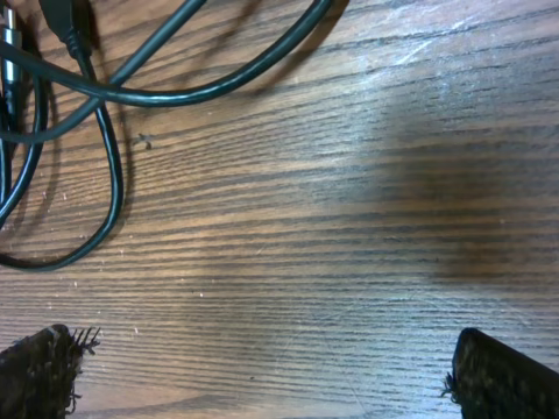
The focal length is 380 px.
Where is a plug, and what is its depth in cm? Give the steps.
Position in the image: (63, 18)
Edge pixels: (50, 29), (91, 29)
Span in the image = 91 − 50 = 41 px
Real span ≈ 1.6 cm
Depth = focal length × real span ÷ span in the image = 380 × 1.6 ÷ 41 = 14.8 cm
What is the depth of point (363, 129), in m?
0.121
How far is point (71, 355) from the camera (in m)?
0.093
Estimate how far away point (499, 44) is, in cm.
10.3
